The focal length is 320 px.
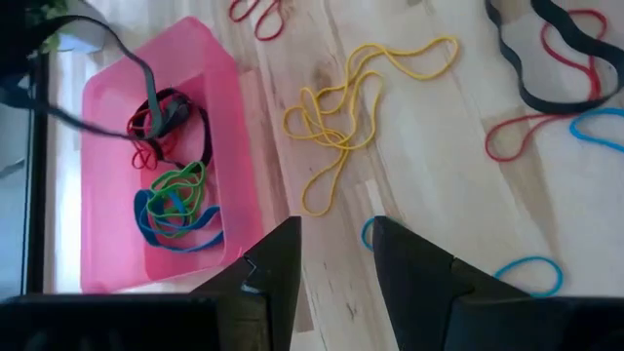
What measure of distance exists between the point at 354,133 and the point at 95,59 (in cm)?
47.0

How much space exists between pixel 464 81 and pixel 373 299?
0.198 metres

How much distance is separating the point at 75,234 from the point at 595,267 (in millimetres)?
574

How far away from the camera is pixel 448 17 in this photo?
0.280 metres

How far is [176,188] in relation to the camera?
1.166ft

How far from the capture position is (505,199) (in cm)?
23.6

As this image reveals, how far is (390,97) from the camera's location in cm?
28.9

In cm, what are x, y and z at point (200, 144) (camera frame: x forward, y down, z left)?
(37.1, -4.0, 13.4)

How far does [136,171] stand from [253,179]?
7.14 inches

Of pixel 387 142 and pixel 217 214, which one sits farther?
pixel 217 214

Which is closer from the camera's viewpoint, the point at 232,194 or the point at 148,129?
the point at 232,194

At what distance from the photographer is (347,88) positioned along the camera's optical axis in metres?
0.308

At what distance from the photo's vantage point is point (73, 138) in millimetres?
488

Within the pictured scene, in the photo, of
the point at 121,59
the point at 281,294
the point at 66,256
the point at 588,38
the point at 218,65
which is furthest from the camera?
the point at 66,256

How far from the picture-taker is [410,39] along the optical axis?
291 millimetres

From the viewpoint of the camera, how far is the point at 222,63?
0.340 metres

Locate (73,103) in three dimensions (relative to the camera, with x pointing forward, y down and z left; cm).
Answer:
(50.7, -12.1, 39.1)
